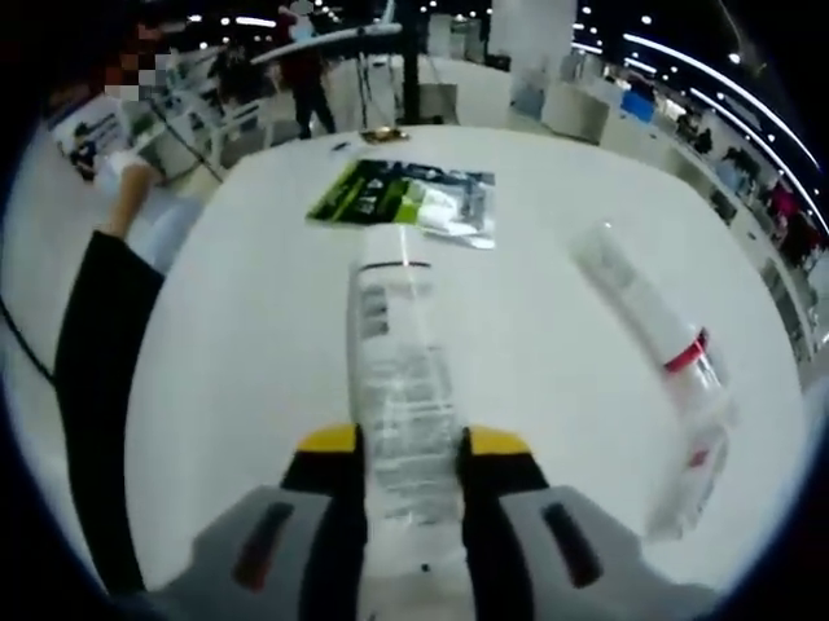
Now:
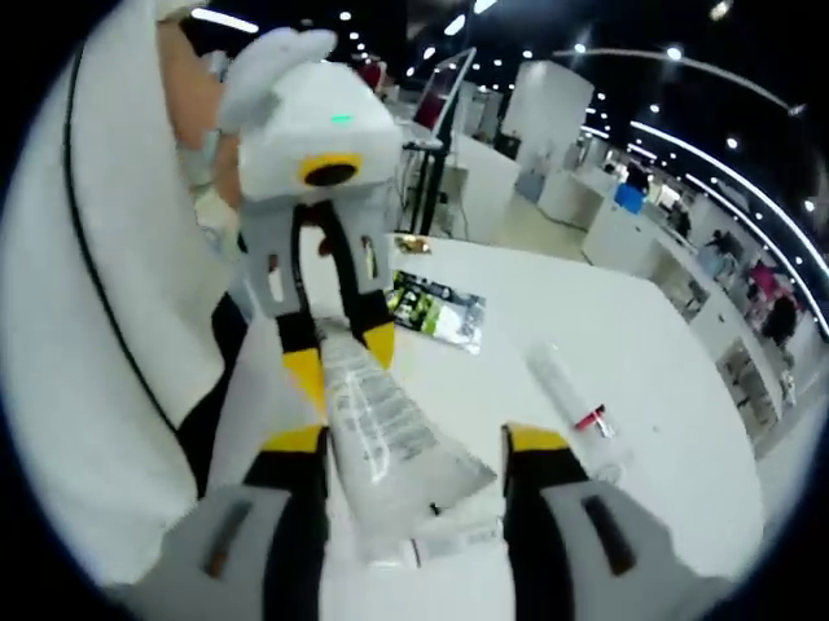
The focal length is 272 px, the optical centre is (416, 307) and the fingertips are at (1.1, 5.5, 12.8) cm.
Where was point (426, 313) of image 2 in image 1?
[401, 200]
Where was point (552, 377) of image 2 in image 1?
[623, 283]
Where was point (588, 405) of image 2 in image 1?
[688, 329]
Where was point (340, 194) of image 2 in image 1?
out of view
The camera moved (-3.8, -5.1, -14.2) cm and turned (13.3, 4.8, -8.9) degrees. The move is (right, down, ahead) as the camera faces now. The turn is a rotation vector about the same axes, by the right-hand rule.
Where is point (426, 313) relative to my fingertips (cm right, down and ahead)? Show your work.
Match in image 1: (401, 200)
Lens distortion: too large to triangulate
Depth ≈ 38.5 cm
Right of the camera = (x - centre x) * depth / focal length = (426 - 416) * 38.5 / 272 = 1.4 cm
Down from the camera = (y - centre y) * depth / focal length = (313 - 307) * 38.5 / 272 = 0.8 cm
From the fingertips = (right, down, depth) - fingertips = (1.4, 0.8, 38.5) - (1.1, 5.5, 12.8) = (0.3, -4.7, 25.7) cm
Between the fingers? no
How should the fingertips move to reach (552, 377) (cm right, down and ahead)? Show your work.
Match in image 1: (623, 283)
Lens distortion: too large to triangulate
Depth ≈ 31.3 cm
Right of the camera ≈ 17.6 cm
Down from the camera ≈ 9.1 cm
From the fingertips = (right, down, depth) - fingertips = (17.6, 9.1, 31.3) - (1.1, 5.5, 12.8) = (16.5, 3.6, 18.5) cm
Between the fingers? no
